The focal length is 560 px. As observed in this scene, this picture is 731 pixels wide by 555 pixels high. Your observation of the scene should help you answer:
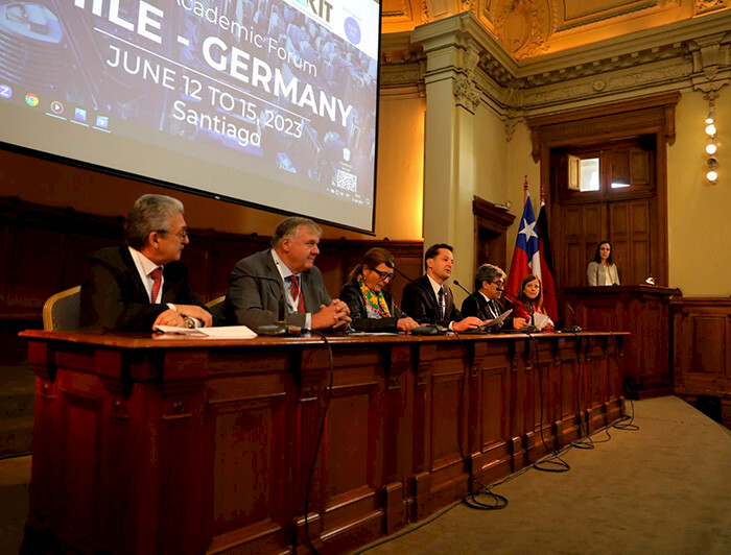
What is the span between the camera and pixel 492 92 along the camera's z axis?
7094 millimetres

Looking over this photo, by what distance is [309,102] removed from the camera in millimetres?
4223

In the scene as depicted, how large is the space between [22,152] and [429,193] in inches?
168

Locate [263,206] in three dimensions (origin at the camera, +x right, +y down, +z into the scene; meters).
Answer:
(-0.71, -0.50, 3.89)

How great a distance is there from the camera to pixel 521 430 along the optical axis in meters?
2.95

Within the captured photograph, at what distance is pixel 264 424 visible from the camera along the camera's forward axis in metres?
1.59

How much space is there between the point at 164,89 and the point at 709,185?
577cm

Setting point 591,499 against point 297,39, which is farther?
point 297,39

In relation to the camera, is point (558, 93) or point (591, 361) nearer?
point (591, 361)

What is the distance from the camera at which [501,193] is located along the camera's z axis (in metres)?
7.38

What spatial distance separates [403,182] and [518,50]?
2.64 meters

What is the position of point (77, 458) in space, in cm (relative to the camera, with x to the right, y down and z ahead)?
(-78, 49, 153)

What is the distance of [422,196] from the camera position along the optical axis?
21.5ft

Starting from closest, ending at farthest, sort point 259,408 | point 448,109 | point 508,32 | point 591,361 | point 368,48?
1. point 259,408
2. point 591,361
3. point 368,48
4. point 448,109
5. point 508,32

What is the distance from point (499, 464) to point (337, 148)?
9.19 ft

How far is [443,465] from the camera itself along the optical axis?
90.3 inches

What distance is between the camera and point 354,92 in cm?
477

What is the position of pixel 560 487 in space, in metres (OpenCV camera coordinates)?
(0.90, 0.97, 2.59)

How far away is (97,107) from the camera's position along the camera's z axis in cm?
299

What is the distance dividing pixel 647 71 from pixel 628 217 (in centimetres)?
173

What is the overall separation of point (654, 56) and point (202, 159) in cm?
561

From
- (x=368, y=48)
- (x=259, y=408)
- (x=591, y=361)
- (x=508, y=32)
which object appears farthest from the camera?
(x=508, y=32)

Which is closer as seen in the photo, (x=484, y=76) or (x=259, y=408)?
(x=259, y=408)
